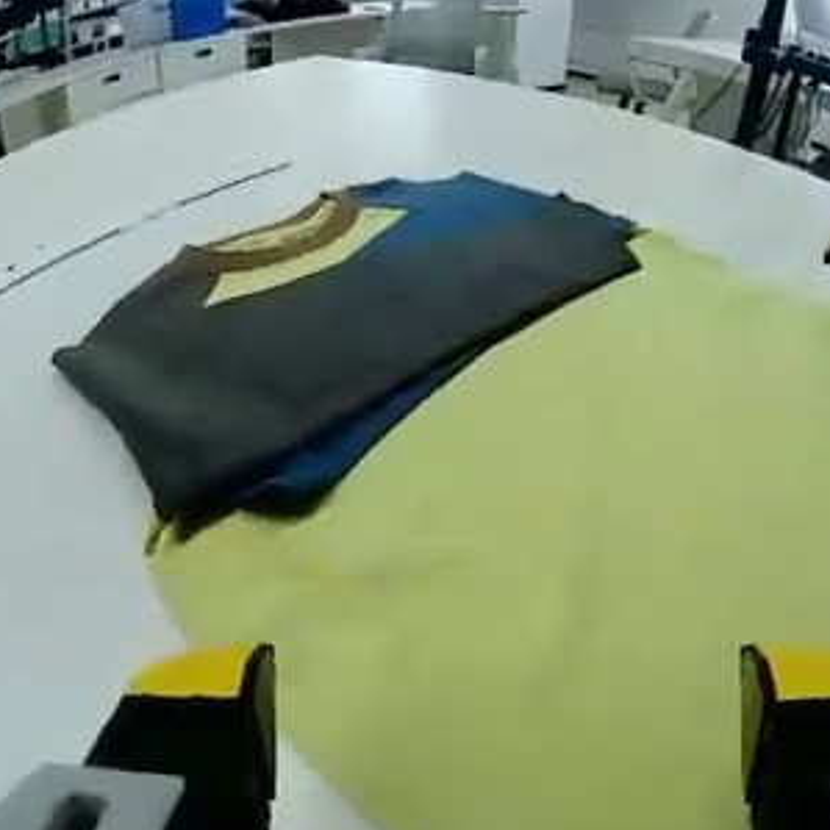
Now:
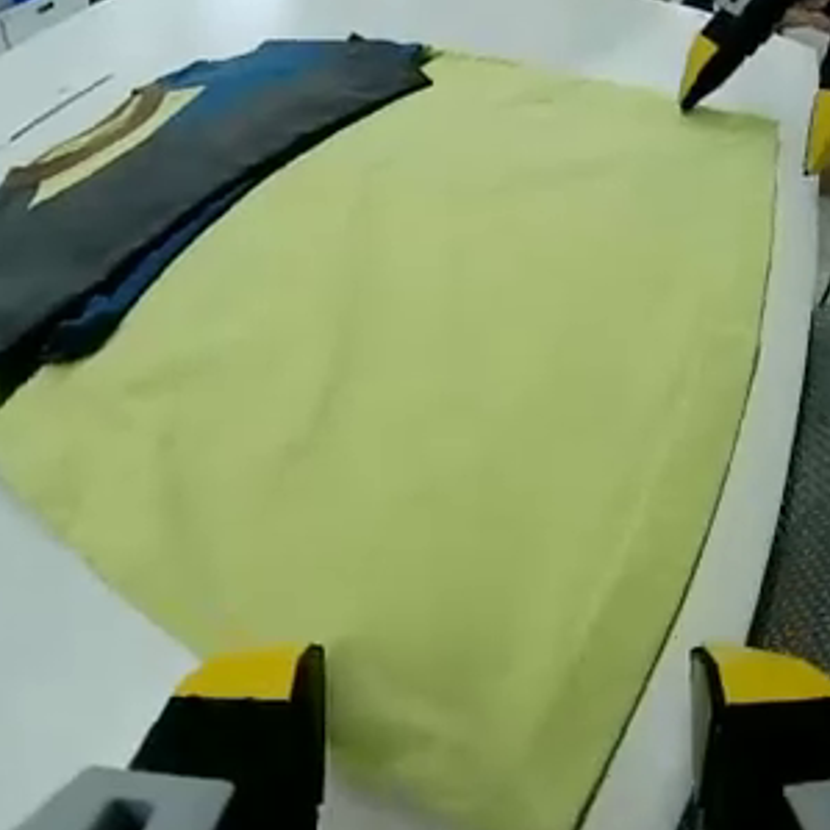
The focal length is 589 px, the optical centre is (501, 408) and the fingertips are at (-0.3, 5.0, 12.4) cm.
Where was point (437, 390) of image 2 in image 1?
[673, 637]
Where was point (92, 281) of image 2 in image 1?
[300, 435]
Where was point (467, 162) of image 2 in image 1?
[690, 378]
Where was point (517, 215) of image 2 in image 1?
[740, 451]
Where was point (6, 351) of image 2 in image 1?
[197, 495]
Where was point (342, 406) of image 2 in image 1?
[585, 643]
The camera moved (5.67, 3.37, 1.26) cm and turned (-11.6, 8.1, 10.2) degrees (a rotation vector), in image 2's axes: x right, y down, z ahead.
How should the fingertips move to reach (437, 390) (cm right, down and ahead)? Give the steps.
Match in image 1: (673, 637)
Lens distortion: too large to triangulate
Estimated depth ~ 17.5 cm
Right of the camera = (x - centre x) * depth / focal length = (437 - 501) * 17.5 / 589 = -1.9 cm
Down from the camera = (y - centre y) * depth / focal length = (390 - 408) * 17.5 / 589 = -0.5 cm
From the fingertips = (right, down, depth) - fingertips = (-1.9, -0.5, 17.5) - (-0.3, 5.0, 12.4) = (-1.6, -5.5, 5.1) cm
Is that point where the fingertips would close? no
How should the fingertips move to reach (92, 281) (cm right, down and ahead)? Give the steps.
Match in image 1: (300, 435)
Lens distortion: too large to triangulate
Estimated depth ~ 19.1 cm
Right of the camera ~ -16.4 cm
Down from the camera ~ -5.1 cm
From the fingertips = (right, down, depth) - fingertips = (-16.4, -5.1, 19.1) - (-0.3, 5.0, 12.4) = (-16.1, -10.1, 6.7) cm
Is that point where the fingertips would close? no
